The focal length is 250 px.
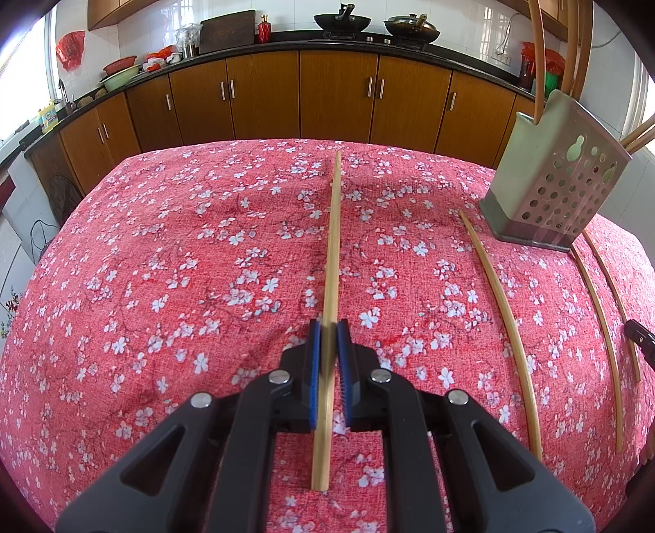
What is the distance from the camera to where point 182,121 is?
44.75 inches

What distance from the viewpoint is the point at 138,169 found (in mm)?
247

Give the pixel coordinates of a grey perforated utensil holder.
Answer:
(553,181)

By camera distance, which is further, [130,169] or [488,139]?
[488,139]

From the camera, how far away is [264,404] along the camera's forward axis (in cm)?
6.5

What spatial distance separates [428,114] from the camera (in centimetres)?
106.6

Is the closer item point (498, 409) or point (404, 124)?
point (498, 409)

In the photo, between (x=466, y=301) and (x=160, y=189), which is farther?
(x=160, y=189)

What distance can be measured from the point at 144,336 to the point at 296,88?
1.307m

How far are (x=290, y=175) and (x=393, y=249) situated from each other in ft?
0.394

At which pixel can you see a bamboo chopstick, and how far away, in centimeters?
(334, 242), 16.2 centimeters

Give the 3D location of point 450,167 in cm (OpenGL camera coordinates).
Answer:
(14.7, 11.9, -25.6)

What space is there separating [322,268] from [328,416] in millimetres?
87

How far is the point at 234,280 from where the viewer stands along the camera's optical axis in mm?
147

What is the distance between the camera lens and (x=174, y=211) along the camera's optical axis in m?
0.186

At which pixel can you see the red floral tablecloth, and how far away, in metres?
(164, 267), 0.151 metres

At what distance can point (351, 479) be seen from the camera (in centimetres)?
8.3

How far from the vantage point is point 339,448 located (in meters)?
0.093

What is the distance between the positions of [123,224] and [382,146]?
0.298 meters

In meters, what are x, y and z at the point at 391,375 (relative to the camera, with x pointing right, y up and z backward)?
(0.022, -0.036, -0.078)
